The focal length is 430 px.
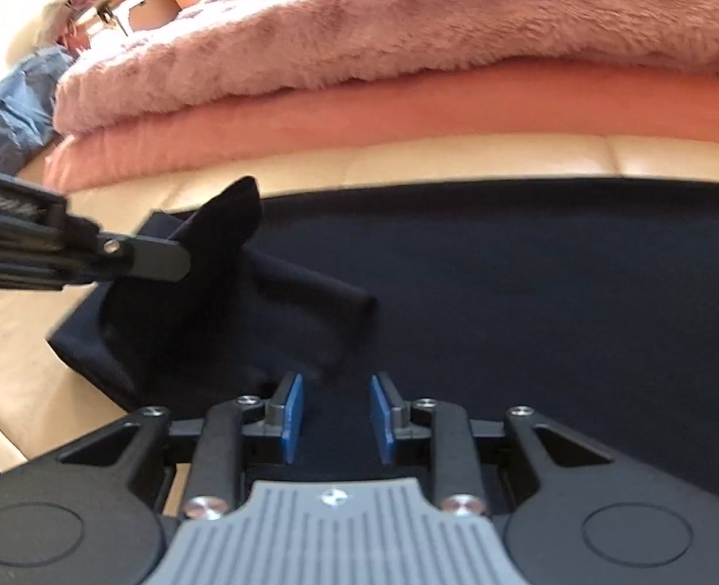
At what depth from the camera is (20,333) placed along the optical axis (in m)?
0.36

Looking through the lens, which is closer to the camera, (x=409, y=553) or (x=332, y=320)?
(x=409, y=553)

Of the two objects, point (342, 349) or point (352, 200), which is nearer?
point (342, 349)

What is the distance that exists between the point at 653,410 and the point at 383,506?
0.14 metres

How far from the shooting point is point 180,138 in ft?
1.47

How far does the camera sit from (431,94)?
0.33m

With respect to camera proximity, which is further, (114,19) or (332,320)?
(114,19)

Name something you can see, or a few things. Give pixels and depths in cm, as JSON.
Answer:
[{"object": "pants", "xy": [574, 295], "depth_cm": 18.4}]

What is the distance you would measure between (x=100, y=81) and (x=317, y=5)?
357 mm

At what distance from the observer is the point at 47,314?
360 millimetres

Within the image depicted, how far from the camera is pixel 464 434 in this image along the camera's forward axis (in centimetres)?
8.2

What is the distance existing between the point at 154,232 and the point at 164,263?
0.634 feet

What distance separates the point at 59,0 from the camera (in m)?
0.97

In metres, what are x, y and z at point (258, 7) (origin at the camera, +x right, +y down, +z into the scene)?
(-0.101, -0.293, 0.371)

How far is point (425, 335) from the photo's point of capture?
19.7 centimetres

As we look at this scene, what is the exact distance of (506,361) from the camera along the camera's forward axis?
0.18 meters

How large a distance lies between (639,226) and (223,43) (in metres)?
0.42

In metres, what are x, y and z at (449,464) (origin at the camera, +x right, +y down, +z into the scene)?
(0.016, 0.030, 0.071)
